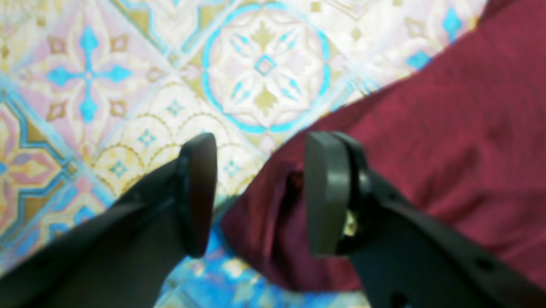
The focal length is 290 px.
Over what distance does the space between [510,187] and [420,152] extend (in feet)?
0.195

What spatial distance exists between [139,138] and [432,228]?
19.2 centimetres

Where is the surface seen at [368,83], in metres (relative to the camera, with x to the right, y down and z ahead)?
(0.064, -0.047, 0.198)

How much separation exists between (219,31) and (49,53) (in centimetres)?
12.8

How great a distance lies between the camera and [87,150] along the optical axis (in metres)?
0.207

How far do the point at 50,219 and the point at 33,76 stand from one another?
10.6cm

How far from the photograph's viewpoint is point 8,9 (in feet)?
0.727

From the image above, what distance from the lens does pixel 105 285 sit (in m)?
0.061

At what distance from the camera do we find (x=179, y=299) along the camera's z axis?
0.193 meters

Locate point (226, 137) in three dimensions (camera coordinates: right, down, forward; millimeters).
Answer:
(-32, -11, 200)

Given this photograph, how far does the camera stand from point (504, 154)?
0.186m

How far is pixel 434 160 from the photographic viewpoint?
0.184m

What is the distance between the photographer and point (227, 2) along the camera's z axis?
0.209m

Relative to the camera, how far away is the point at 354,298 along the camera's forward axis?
7.35 inches

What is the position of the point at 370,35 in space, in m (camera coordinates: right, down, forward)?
(0.066, -0.079, 0.200)

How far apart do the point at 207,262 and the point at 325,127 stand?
12.1 cm

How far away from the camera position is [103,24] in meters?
0.214

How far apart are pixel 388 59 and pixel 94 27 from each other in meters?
0.209
